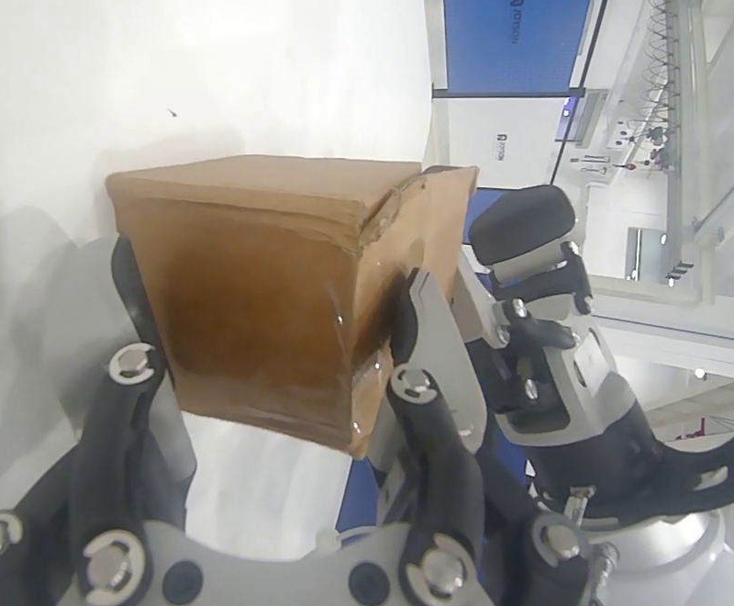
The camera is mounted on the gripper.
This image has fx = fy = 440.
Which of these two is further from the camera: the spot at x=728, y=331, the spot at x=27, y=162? the spot at x=728, y=331
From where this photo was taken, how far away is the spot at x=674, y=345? It's about 6.64m away.
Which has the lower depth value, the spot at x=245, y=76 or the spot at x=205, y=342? The spot at x=205, y=342, it seems.
